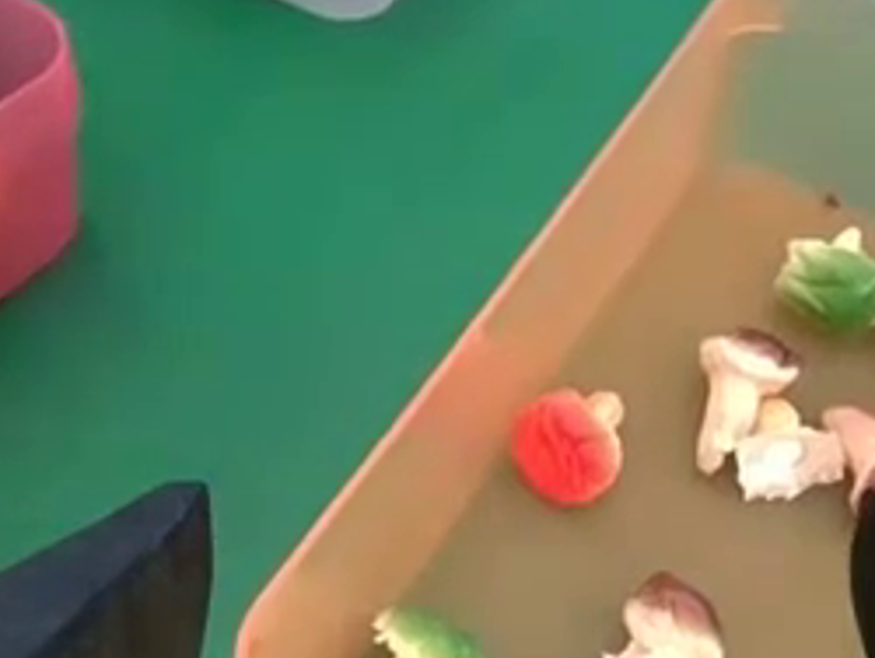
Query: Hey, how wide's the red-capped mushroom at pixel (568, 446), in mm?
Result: 26 mm
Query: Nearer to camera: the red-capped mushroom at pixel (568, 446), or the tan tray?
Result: the red-capped mushroom
